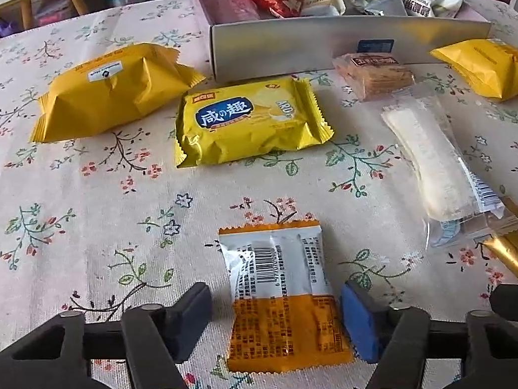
I'm curious how wide the orange-and-silver snack packet is. (in metres) Digits only.
Answer: 0.043
How far do you reckon the orange-and-silver snack packet located at (283, 296) is from the small biscuit pack located at (372, 74), in metres? Digits only.
Answer: 0.162
Give me the direct distance from the floral tablecloth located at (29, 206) to the pink open box located at (347, 29). (in metres) Digits only.
Answer: 0.246
Tell me: the floral tablecloth or the pink open box, which is nearer the camera?
Answer: floral tablecloth
Which is closer: the small biscuit pack, the orange-and-silver snack packet?
Answer: orange-and-silver snack packet
